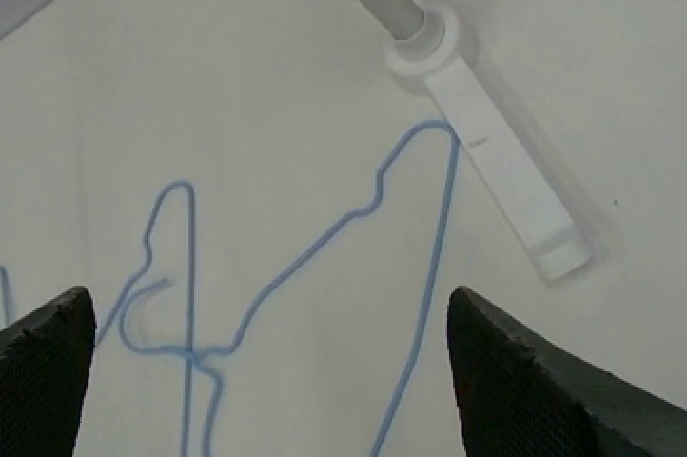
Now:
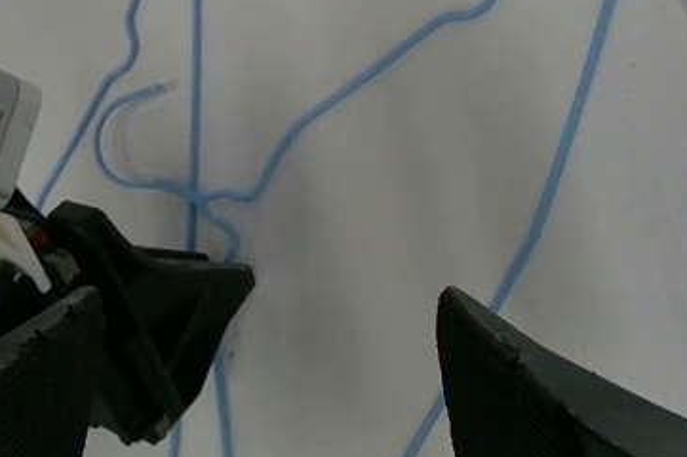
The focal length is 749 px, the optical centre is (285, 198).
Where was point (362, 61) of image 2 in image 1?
[300, 249]
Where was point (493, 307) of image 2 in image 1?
[394, 404]
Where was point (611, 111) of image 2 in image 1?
[455, 262]
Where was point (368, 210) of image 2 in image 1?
[308, 348]
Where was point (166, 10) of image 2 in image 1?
[171, 229]
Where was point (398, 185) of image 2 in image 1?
[327, 328]
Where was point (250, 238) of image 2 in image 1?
[230, 380]
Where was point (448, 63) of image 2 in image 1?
[354, 244]
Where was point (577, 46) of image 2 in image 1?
[431, 224]
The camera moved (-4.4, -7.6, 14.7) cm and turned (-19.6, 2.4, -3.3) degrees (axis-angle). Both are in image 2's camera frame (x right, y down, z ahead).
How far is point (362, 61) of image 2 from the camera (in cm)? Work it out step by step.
Match in image 1: (300, 249)
Lens distortion: small
Without the rotation = (300, 249) rotated by (19.6, -2.4, 3.3) degrees = (273, -13)
Parallax in x = 273 − 362 = -89 px
Pixels from centre = 273 − 285 = -12 px
Depth = (focal length × move right − pixels from centre × move ahead) ÷ parallax = (749 × (-4.4) − (-12) × 14.7) ÷ (-89) = (-3295.6 − (-176.4)) ÷ (-89) = -3119.2 ÷ (-89) = 35.0 cm
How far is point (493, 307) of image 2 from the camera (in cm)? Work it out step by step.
Match in image 1: (394, 404)
Lens distortion: small
Without the rotation = (394, 404) rotated by (19.6, -2.4, 3.3) degrees = (354, 147)
Parallax in y = 147 − 307 = -160 px
Pixels from centre = 147 − 198 = -51 px
Depth = (focal length × move down − pixels from centre × move ahead) ÷ parallax = (749 × (-7.6) − (-51) × 14.7) ÷ (-160) = (-5692.4 − (-749.7)) ÷ (-160) = -4942.7 ÷ (-160) = 30.9 cm
